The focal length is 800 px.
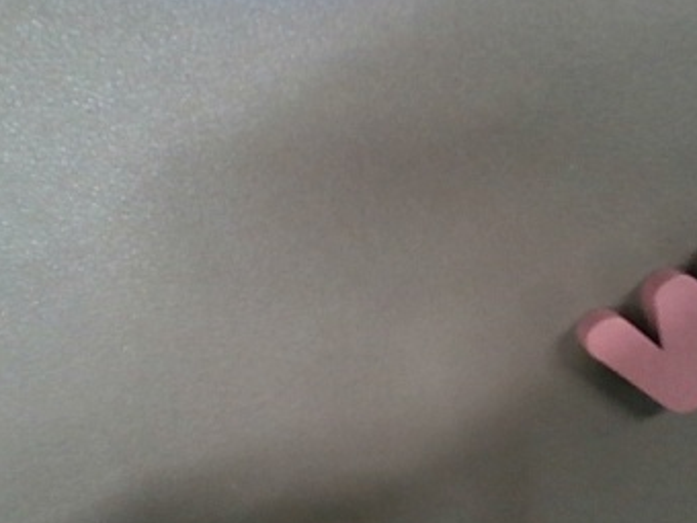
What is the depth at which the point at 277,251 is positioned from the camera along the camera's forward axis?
14.8cm

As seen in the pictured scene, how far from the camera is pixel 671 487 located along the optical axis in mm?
152

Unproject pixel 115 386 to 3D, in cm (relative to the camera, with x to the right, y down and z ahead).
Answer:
(-4.5, 2.4, 15.3)

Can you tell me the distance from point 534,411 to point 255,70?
0.082 metres

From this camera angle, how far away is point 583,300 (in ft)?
0.483

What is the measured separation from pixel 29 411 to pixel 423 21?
105 millimetres

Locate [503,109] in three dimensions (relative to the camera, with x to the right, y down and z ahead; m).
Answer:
(0.027, -0.027, 0.143)

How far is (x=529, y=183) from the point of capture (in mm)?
144

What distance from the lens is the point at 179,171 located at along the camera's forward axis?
0.480 ft

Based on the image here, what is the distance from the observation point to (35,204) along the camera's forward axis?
0.148 m

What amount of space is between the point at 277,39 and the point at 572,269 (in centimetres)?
6.7

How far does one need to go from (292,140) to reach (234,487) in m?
0.068

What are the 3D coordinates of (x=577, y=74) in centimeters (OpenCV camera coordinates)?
(4.0, -3.3, 14.1)

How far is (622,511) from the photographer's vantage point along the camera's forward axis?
0.153 metres

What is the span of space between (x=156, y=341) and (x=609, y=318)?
8.4 centimetres

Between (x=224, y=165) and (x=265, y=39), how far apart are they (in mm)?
23

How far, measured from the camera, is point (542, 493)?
0.503ft

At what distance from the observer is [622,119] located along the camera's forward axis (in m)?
0.142
